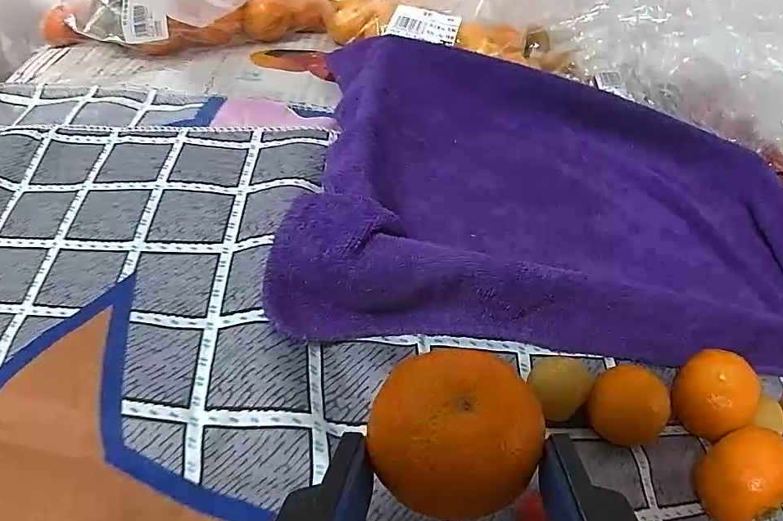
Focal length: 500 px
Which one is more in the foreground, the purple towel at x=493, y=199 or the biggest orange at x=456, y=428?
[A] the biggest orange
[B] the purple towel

A

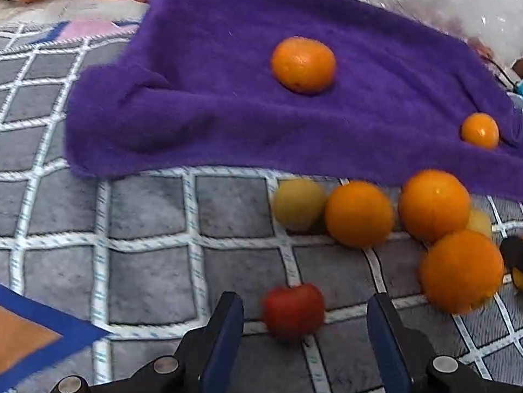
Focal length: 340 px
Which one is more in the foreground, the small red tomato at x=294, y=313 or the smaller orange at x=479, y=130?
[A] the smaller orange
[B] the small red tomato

B

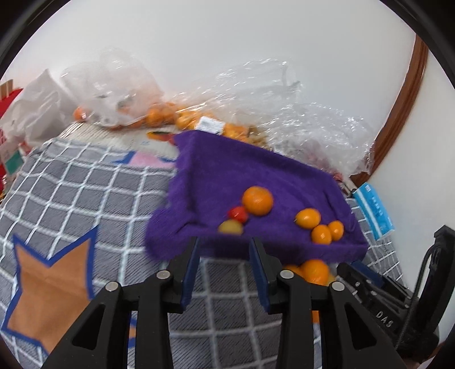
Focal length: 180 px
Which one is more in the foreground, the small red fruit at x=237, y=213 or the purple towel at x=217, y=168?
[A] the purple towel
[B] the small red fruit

B

